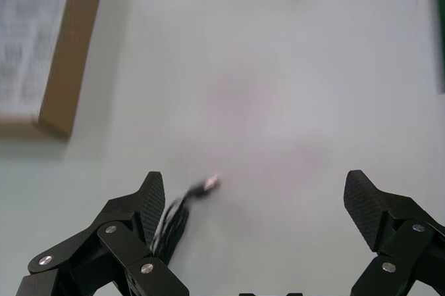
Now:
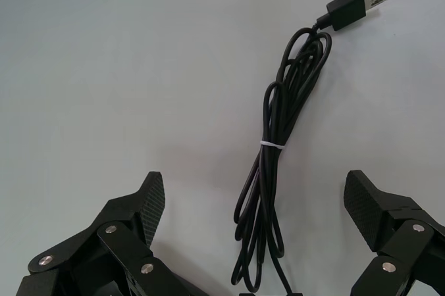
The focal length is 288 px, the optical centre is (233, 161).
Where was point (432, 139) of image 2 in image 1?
[263, 274]
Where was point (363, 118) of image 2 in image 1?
[226, 260]
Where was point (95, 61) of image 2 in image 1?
[59, 213]
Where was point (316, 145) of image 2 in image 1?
[199, 277]
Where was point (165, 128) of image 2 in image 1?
hidden
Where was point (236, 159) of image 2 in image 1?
hidden
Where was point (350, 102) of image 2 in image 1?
[219, 250]
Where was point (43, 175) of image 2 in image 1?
out of view
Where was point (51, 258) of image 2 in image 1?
on the gripper
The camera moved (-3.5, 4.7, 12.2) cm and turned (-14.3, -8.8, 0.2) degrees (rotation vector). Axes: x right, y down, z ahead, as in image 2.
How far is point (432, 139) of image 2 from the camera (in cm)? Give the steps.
Match in image 1: (263, 274)
Lens distortion: small
Without the rotation = (263, 274) rotated by (14.3, 8.8, -0.2) degrees = (306, 199)
Shift in x = 306 - 432 = -126 px
Pixels from centre = 306 - 233 = 73 px
Depth = (focal length * move right - pixels from centre * move ahead) / shift = (288 * (-3.5) - 73 * 12.2) / (-126) = (-1008 - 890.6) / (-126) = -1898.6 / (-126) = 15.1 cm
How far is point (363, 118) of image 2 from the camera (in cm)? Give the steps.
Match in image 1: (226, 260)
Lens distortion: small
Without the rotation = (226, 260) rotated by (14.3, 8.8, -0.2) degrees = (270, 185)
Shift in x = 270 - 363 = -93 px
Pixels from centre = 270 - 233 = 37 px
Depth = (focal length * move right - pixels from centre * move ahead) / shift = (288 * (-3.5) - 37 * 12.2) / (-93) = (-1008 - 451.4) / (-93) = -1459.4 / (-93) = 15.7 cm
